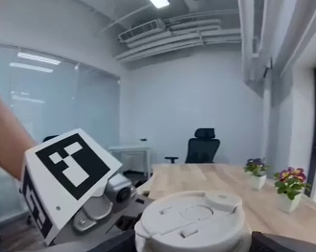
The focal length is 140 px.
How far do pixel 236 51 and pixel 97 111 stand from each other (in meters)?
3.044

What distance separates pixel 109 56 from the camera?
11.192ft

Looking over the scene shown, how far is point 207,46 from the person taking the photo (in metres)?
2.829

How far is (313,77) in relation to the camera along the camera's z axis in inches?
39.58

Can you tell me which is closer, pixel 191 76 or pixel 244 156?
pixel 244 156

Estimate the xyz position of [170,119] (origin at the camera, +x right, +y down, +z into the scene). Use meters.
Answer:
(0.256, -0.144, 3.082)

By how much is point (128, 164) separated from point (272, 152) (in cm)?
311.0

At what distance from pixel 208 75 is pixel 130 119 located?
2040 mm

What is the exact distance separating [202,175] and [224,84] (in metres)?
2.288

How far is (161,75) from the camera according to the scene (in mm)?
3320

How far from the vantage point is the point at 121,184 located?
135 millimetres

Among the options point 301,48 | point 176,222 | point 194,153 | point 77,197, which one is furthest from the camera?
point 194,153

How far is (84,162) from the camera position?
0.423ft

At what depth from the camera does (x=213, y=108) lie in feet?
8.646

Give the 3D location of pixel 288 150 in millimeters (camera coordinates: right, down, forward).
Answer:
(1376, 193, 1147)

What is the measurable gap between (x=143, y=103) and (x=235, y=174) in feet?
9.580

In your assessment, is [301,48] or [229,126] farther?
[229,126]

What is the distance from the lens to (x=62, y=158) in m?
0.117

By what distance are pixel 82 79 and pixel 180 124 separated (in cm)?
214.8

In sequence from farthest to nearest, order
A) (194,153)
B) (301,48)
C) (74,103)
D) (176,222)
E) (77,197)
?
1. (74,103)
2. (194,153)
3. (301,48)
4. (77,197)
5. (176,222)

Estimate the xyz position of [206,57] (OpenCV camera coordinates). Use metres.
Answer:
(0.902, -1.437, 2.828)

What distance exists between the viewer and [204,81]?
9.127 ft
